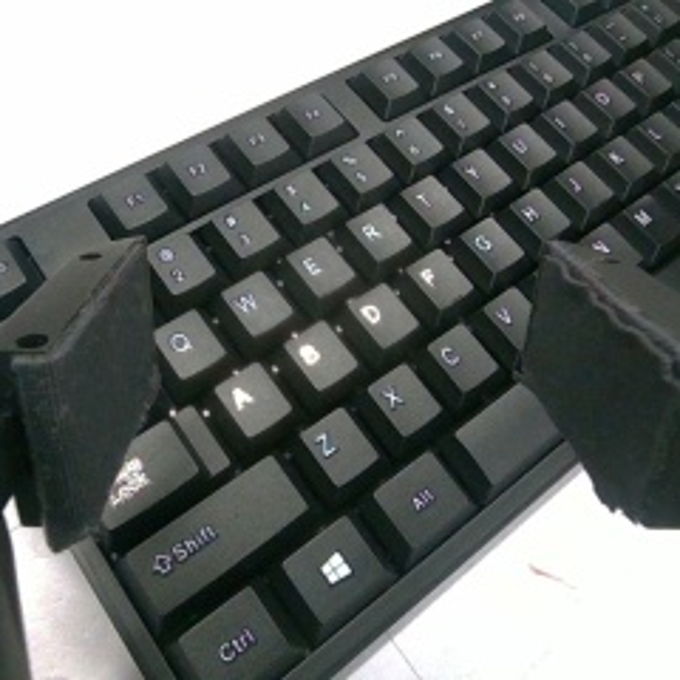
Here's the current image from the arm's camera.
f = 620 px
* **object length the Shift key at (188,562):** 3.7 cm
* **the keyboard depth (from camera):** 13.3 cm
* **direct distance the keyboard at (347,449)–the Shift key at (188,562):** 4.0 cm
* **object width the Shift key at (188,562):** 1.6 cm
